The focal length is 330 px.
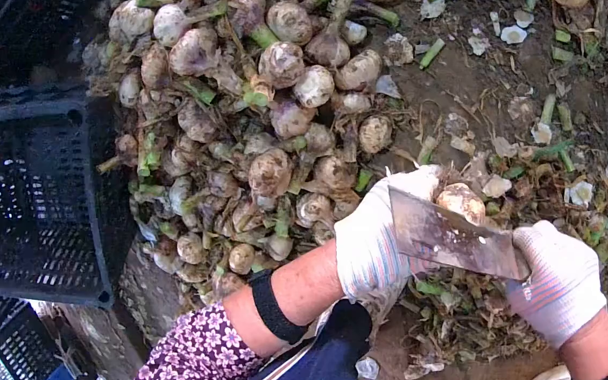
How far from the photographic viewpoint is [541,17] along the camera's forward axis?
0.32m

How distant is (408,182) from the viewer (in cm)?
26.1

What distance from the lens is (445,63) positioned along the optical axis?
0.37 m

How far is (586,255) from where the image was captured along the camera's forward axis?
21.7cm

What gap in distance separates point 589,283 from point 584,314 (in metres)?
0.03

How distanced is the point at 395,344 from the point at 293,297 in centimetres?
33.8

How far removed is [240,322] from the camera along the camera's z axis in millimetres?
272

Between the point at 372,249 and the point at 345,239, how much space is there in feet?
0.08

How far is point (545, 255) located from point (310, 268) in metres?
0.20

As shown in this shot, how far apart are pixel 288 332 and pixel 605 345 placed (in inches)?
11.69

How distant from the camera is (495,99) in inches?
14.47

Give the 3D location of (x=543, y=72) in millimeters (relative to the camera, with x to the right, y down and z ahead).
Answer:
(304, -166, 336)

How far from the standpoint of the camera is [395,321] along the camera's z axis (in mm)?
495

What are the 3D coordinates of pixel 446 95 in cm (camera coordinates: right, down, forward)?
(17.6, -12.4, 38.6)

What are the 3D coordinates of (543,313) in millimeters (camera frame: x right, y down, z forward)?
(198, 108, 214)

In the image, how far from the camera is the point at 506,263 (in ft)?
0.76

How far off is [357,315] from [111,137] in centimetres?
43.8

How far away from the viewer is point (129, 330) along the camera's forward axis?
2.337 feet
